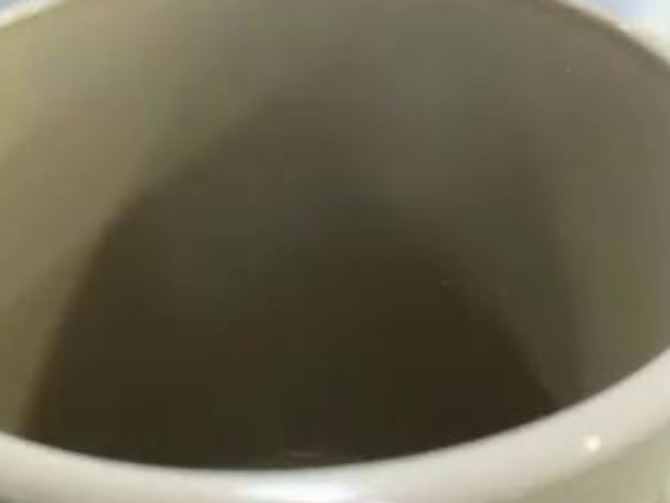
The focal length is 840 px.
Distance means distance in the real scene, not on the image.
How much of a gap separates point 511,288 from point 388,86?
31 millimetres

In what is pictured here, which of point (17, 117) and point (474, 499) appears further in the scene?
point (17, 117)

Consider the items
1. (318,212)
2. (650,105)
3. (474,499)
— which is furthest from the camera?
(318,212)

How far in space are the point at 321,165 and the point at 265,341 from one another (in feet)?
0.105

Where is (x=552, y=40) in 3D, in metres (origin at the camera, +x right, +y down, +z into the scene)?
(0.025, -0.024, 0.092)

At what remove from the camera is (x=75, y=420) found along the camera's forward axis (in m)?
0.119

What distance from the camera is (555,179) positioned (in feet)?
0.324

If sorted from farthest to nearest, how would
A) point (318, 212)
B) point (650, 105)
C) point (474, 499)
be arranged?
1. point (318, 212)
2. point (650, 105)
3. point (474, 499)

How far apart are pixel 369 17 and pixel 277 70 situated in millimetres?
14

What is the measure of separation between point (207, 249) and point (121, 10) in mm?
38

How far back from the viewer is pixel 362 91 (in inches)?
4.28

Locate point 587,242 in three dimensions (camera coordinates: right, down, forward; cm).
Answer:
(3.0, -0.1, 9.6)

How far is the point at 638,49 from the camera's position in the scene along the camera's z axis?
0.082m

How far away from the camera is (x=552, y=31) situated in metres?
0.092

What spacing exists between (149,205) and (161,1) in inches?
1.12

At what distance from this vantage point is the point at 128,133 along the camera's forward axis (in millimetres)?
106

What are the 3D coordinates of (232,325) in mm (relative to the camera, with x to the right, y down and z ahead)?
(-16, 11, 128)

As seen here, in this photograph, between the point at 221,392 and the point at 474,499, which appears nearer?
the point at 474,499

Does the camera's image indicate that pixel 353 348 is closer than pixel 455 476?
No

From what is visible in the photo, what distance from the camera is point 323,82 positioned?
0.109 metres

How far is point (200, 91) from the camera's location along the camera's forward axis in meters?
0.108

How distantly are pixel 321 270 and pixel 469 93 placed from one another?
0.119 ft

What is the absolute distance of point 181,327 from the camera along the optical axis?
12.5 centimetres
